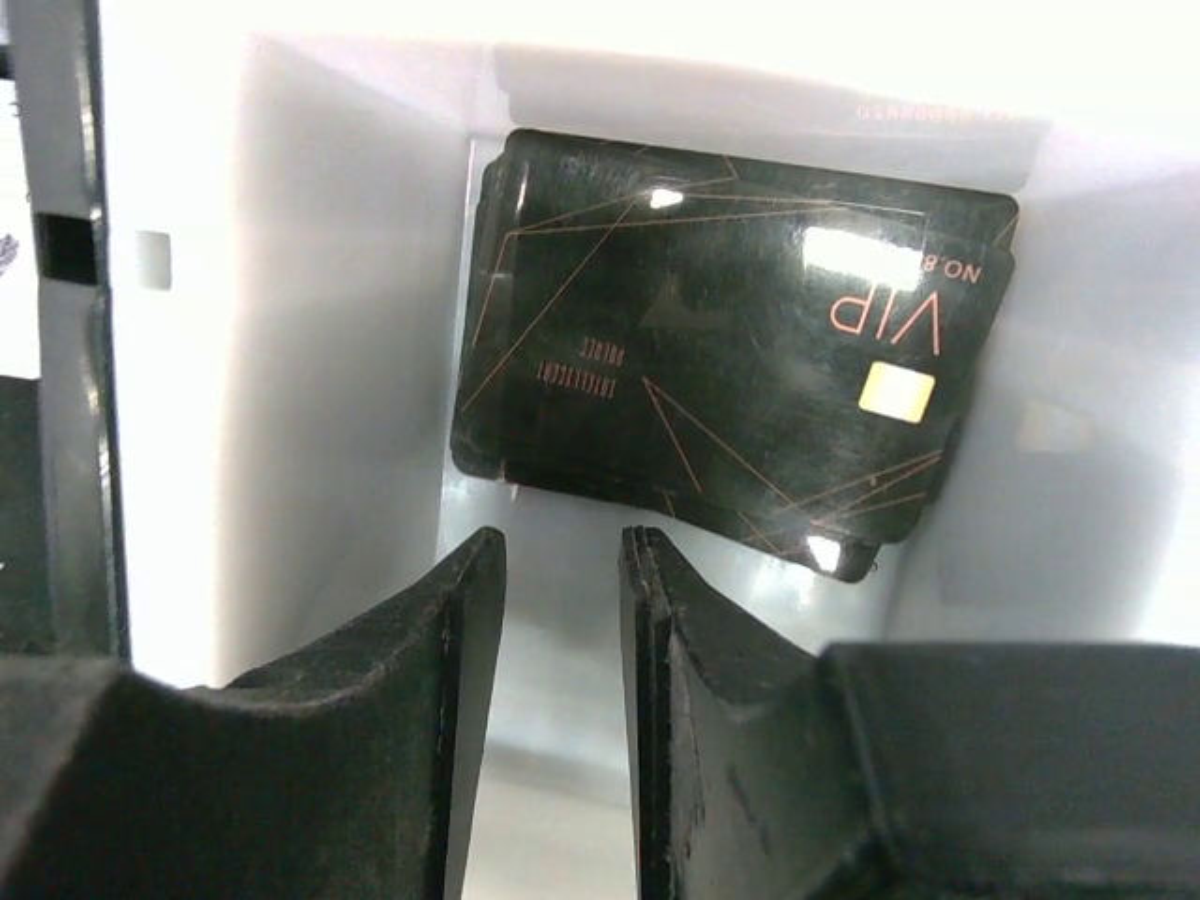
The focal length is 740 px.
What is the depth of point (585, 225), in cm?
12.6
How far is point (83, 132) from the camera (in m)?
0.072
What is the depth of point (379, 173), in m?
0.106
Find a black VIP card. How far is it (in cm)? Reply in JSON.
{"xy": [726, 347], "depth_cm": 12.9}
